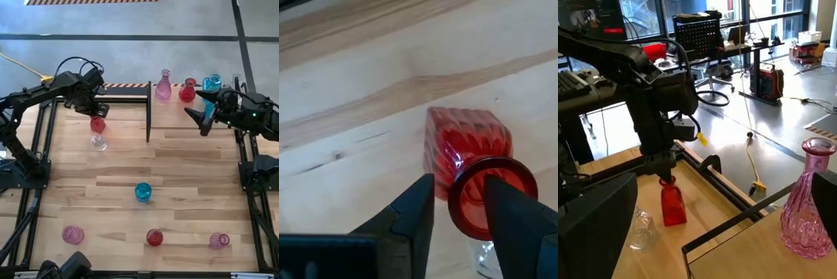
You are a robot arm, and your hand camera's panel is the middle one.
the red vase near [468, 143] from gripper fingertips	0.022 meters
